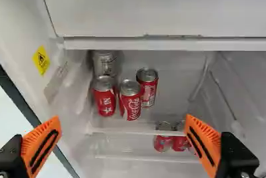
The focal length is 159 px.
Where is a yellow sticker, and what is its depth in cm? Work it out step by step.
Location: (41, 60)
Edges: (36, 50), (46, 69)
Span in pixels = √((46 − 36)² + (69 − 50)²) = 21 px
Actual span ≈ 3.1 cm
Depth = focal length × actual span ÷ span in pixels = 159 × 3.1 ÷ 21 = 23.5 cm
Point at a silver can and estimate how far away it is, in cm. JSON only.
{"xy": [104, 63], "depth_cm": 40.3}
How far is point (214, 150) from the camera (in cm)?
12.4
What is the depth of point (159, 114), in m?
0.69
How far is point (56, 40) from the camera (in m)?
0.25
